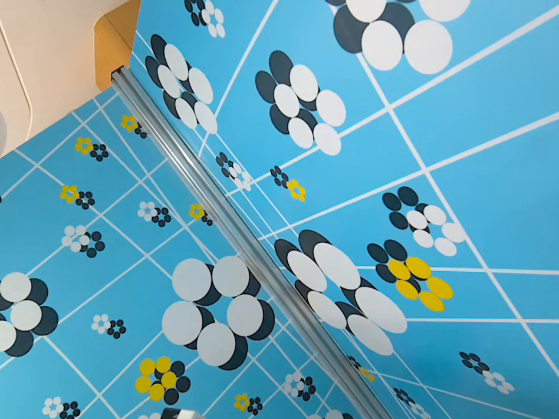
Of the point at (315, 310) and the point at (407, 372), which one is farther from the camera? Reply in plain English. The point at (315, 310), by depth.
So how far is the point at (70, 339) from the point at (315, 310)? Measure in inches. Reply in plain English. Straight line: 18.4 inches.
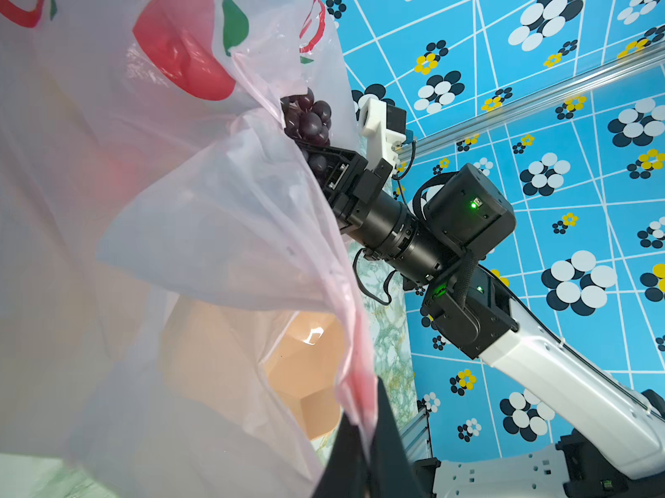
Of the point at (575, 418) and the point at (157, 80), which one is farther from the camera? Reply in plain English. The point at (575, 418), by depth.
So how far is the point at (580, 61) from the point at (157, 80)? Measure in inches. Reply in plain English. Straight line: 34.5 inches.
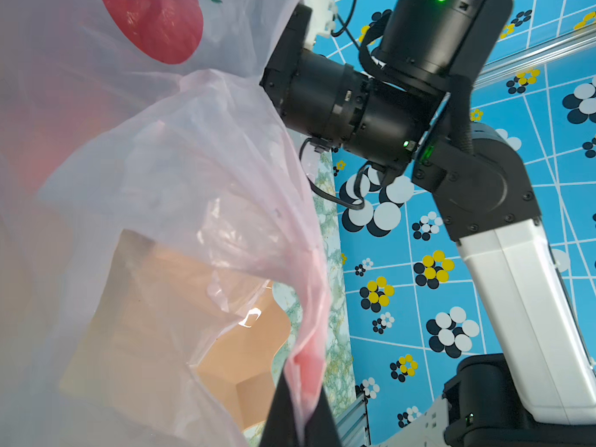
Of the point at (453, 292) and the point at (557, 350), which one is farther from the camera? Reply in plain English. The point at (453, 292), by depth.
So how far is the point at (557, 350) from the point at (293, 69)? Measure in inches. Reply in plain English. Straight line: 11.2 inches.
